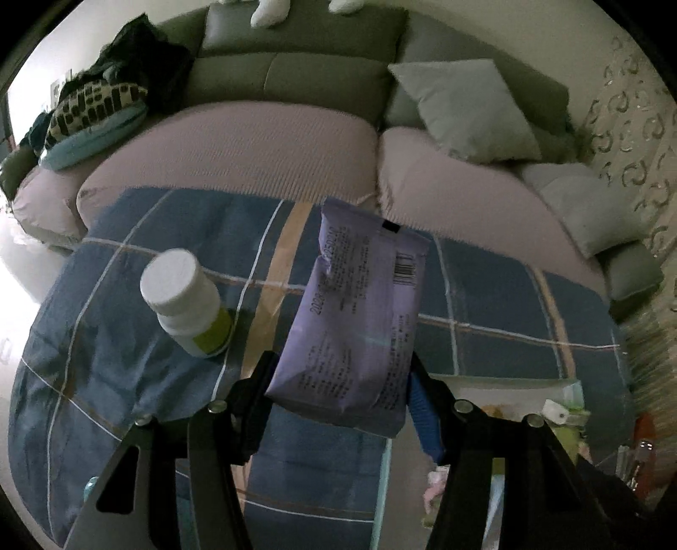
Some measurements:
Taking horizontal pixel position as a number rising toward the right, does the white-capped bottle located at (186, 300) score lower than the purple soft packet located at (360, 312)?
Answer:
Yes
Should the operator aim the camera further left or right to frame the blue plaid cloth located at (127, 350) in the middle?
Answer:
Left
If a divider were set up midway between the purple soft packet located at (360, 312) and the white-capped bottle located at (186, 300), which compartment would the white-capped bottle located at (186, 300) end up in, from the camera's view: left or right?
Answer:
Left
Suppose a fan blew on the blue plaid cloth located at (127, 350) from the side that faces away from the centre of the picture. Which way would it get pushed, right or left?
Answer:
Right
